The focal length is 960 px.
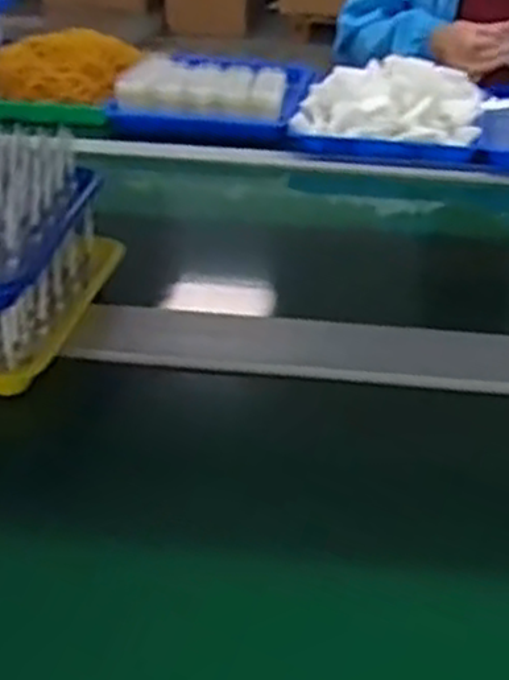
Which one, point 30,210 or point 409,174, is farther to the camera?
point 409,174

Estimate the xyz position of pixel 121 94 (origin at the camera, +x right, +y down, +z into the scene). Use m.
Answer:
(-0.165, -0.309, 1.257)

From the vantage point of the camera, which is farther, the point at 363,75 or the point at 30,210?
the point at 363,75

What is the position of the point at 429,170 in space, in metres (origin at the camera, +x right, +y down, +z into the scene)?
(0.220, -0.210, 1.202)

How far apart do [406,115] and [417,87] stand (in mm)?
41

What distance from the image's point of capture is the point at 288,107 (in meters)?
1.238

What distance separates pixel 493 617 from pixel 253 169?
2.234 feet

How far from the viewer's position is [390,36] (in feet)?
4.812

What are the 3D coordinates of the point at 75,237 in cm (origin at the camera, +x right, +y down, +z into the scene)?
(-15.1, -8.7, 84.3)

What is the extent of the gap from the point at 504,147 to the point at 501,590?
597 mm

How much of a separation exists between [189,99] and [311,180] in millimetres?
183

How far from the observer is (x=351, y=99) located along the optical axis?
4.011 ft

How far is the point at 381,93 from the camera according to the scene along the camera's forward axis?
1225 mm

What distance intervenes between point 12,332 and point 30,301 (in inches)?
1.18

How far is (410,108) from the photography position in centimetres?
119.5

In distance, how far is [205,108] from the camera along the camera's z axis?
1238 mm

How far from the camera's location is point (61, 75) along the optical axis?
132.3cm

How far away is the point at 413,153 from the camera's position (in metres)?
1.174

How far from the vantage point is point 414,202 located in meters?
1.260

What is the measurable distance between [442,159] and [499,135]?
73 millimetres
